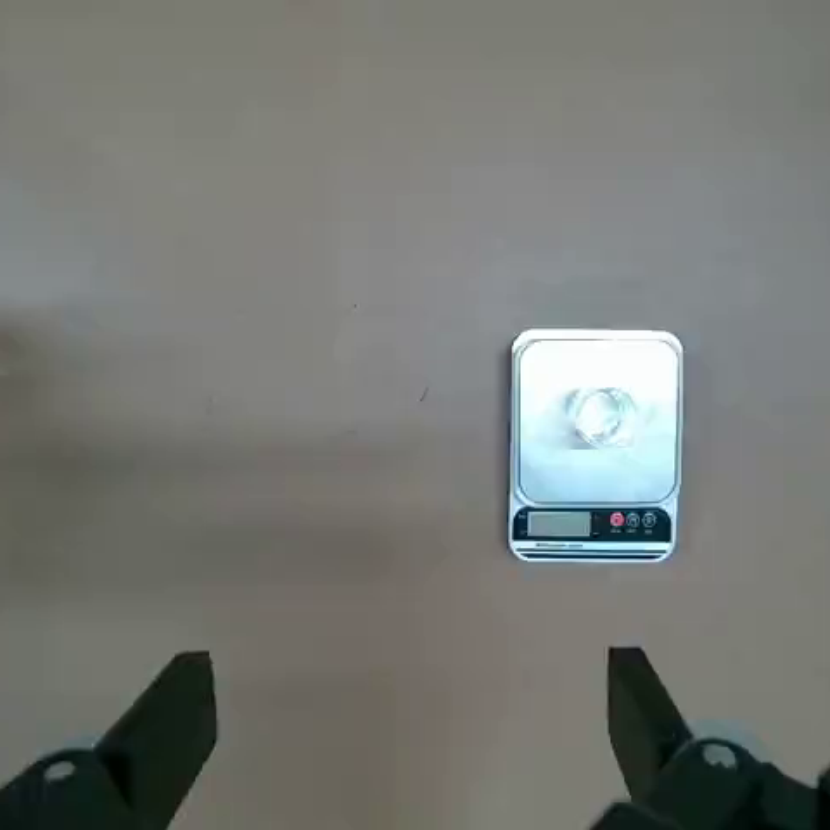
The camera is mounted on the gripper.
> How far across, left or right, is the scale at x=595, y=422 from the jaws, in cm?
12.6 centimeters to the right.
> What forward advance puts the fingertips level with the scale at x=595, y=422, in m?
About 0.411 meters.
